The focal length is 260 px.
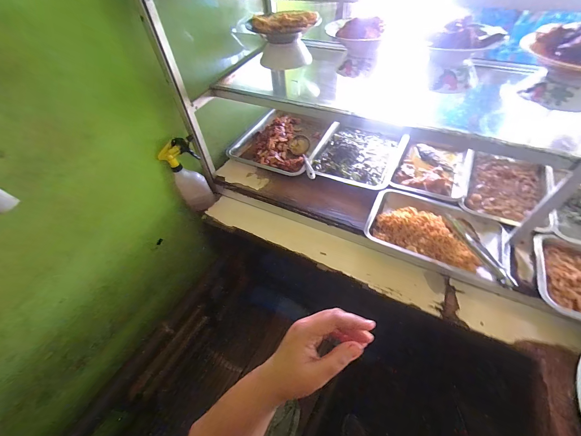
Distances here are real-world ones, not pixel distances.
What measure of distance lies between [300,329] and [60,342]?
70.4 centimetres

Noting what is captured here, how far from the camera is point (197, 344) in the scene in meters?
0.900

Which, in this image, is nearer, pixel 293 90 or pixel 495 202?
pixel 495 202

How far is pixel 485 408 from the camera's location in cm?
49.6

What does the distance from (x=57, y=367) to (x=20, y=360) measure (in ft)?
0.322

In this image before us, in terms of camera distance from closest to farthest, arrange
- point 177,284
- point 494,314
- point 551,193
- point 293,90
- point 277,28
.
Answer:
point 551,193, point 494,314, point 277,28, point 177,284, point 293,90

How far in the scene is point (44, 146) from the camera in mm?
474

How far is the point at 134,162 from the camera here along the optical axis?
2.416 ft

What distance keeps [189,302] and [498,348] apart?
0.840 metres

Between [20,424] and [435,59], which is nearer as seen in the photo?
[20,424]

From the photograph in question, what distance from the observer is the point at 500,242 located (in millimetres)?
610

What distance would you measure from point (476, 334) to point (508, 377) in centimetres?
8.3

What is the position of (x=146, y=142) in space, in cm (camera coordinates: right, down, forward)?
(-40.8, -21.6, 75.1)

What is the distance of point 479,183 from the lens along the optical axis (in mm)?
751

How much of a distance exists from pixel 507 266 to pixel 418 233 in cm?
18.1

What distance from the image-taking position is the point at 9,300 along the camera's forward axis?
529 mm

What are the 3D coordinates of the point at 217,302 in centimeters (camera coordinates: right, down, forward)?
(-25.1, 28.8, 90.5)

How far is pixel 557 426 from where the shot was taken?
446mm

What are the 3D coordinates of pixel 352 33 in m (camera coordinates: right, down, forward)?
(0.159, -0.476, 0.682)

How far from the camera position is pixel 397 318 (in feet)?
1.967

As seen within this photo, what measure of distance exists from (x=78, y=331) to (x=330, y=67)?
1122 millimetres

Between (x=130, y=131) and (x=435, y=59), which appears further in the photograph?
(x=435, y=59)

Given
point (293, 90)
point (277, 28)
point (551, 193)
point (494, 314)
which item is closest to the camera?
point (551, 193)
